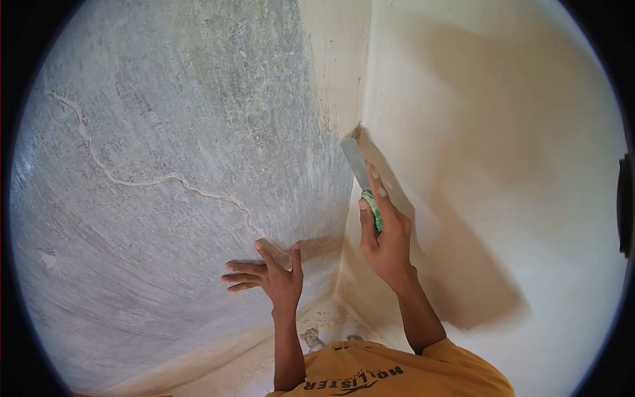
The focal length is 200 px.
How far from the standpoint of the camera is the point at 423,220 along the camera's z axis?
28.8cm

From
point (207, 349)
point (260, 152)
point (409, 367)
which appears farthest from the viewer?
point (207, 349)

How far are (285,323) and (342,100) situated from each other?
403 mm

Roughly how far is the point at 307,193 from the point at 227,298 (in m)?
0.29

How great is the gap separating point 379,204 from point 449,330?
0.39 m

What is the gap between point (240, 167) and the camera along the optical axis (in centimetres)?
19.4

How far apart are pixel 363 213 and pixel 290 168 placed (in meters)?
0.12

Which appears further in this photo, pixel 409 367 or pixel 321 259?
pixel 321 259

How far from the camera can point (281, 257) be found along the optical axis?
0.40m

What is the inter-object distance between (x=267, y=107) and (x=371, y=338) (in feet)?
5.30

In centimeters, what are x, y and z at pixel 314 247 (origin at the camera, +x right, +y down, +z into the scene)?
(-1.8, 9.9, 48.6)

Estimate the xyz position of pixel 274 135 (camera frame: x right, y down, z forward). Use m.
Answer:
(-0.049, -0.073, 0.196)

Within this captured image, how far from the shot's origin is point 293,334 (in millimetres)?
369

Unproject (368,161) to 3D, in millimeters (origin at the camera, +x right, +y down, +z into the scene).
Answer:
(58, -56, 248)

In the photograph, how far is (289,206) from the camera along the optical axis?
0.989ft

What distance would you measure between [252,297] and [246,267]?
0.19 metres

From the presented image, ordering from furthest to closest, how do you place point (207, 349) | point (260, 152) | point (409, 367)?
point (207, 349)
point (409, 367)
point (260, 152)

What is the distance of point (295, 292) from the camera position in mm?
373

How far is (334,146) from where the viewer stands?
0.27 meters

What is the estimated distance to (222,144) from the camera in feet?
0.54

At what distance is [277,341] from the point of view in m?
0.36

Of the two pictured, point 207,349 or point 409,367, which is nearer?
point 409,367
